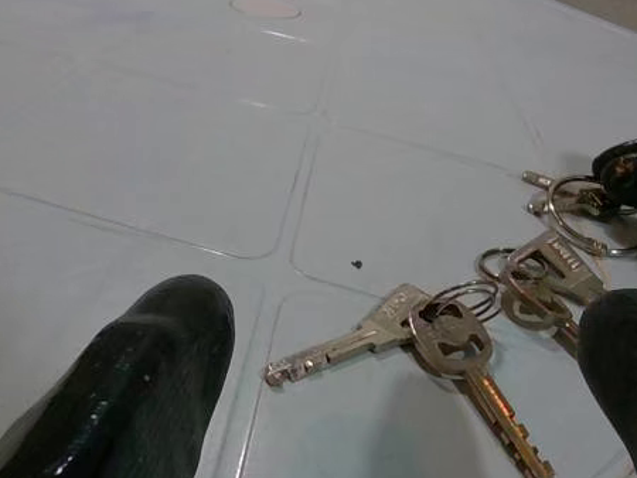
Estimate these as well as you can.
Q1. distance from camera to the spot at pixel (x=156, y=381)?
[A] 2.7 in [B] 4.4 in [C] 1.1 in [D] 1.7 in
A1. [A]

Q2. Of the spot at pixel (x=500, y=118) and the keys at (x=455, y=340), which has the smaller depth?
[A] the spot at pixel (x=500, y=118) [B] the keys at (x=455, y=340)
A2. [B]

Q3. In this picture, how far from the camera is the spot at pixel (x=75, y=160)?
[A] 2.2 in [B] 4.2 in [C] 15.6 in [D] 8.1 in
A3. [D]

